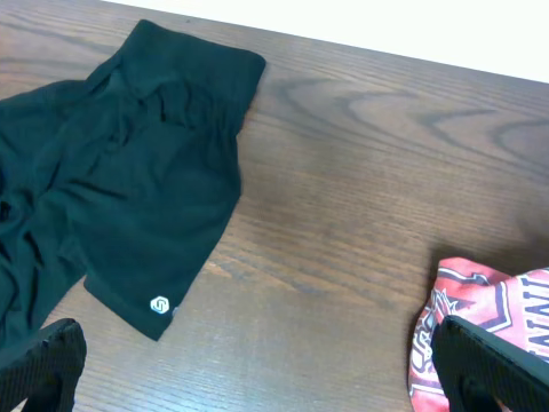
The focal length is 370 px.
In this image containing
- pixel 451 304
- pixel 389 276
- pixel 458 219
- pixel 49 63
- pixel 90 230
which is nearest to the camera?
pixel 451 304

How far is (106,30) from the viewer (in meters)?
0.508

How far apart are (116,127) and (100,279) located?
0.180 meters

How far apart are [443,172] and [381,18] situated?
212 millimetres

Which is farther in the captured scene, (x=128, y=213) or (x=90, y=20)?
(x=90, y=20)

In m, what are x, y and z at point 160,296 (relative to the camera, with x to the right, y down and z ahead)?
(-0.119, 0.095, 0.385)

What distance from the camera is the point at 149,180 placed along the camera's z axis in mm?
424

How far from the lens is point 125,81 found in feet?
1.491

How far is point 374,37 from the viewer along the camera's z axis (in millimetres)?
509

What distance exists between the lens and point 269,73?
1.648 feet

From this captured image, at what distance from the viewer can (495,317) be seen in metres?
0.343

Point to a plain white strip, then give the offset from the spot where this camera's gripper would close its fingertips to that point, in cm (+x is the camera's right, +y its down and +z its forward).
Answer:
(429, 29), offset (20.4, -26.2, 38.8)

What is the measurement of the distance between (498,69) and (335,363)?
0.452m

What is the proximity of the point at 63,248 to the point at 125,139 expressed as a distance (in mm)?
142

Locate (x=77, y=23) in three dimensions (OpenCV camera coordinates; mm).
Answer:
(-279, -258, 510)

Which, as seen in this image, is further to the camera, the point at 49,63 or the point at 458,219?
the point at 49,63

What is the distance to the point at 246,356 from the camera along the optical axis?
38.0 centimetres

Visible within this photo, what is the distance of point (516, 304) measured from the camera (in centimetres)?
34.2
